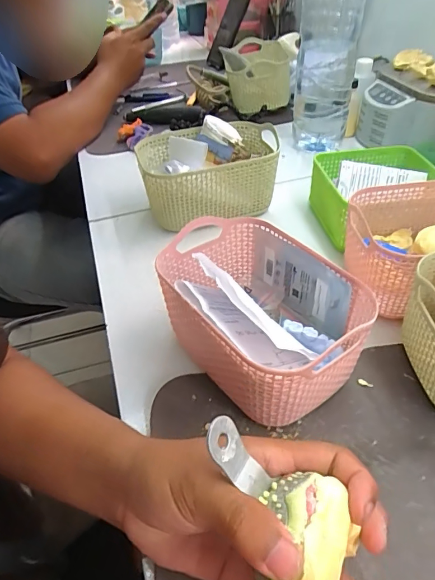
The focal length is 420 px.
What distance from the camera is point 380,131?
640 mm

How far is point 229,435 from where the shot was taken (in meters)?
0.20

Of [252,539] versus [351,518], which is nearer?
[252,539]

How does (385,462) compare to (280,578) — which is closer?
(280,578)

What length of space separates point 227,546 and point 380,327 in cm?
23.0

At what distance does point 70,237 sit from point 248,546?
0.69 m

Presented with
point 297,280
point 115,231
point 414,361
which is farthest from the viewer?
point 115,231

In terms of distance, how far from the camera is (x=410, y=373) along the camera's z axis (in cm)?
34.4

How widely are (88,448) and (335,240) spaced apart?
34.3 cm

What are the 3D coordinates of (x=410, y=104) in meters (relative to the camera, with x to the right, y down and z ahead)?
(0.275, -0.265, 0.588)

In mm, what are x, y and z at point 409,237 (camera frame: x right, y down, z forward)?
(201, -55, 432)

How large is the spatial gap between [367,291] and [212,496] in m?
0.18

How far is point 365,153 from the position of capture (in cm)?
52.9

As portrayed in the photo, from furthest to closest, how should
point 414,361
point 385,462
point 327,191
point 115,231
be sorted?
point 115,231
point 327,191
point 414,361
point 385,462

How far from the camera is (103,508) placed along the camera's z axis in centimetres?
25.9

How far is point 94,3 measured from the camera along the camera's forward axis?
3.004 ft

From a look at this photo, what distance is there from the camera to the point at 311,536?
0.614ft

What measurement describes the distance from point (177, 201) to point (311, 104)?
0.32m

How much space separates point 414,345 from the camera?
0.33 meters

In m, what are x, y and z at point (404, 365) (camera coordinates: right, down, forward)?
(0.158, 0.064, 0.350)

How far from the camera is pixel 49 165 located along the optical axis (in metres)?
0.68

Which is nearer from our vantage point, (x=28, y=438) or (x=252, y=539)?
(x=252, y=539)

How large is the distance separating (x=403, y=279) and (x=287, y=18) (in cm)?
101.2
